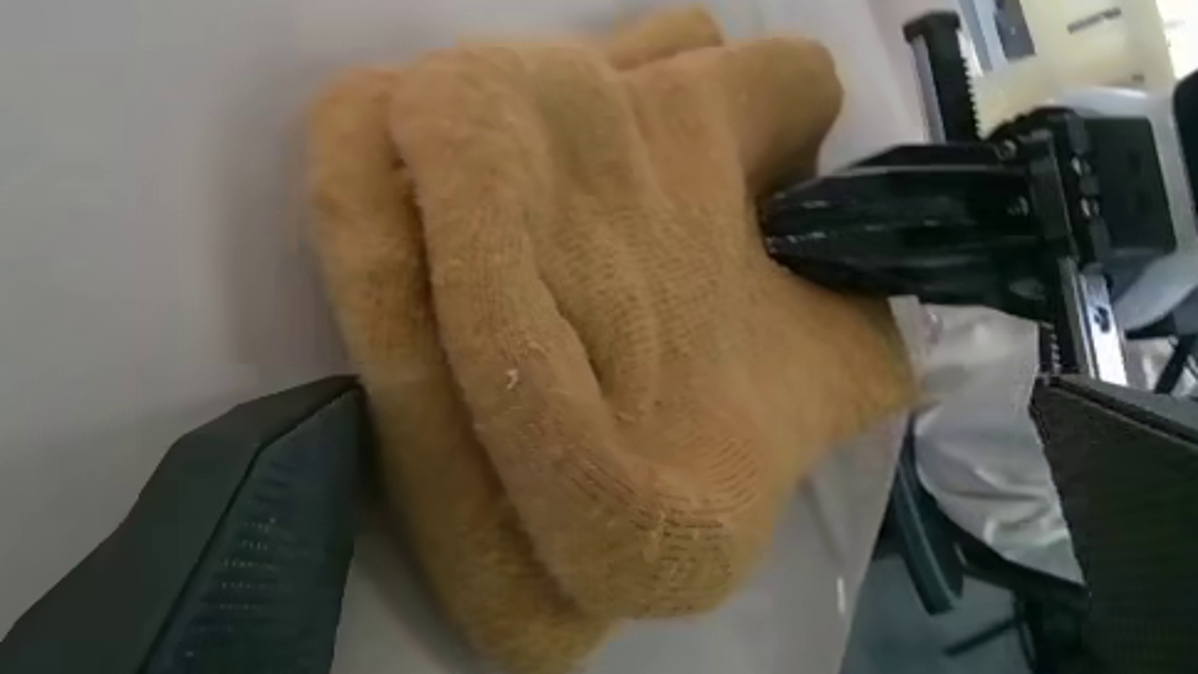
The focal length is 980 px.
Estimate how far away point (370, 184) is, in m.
0.097
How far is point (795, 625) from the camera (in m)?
0.181
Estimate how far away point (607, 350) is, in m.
0.116
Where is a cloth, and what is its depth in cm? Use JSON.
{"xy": [590, 462], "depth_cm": 9.6}
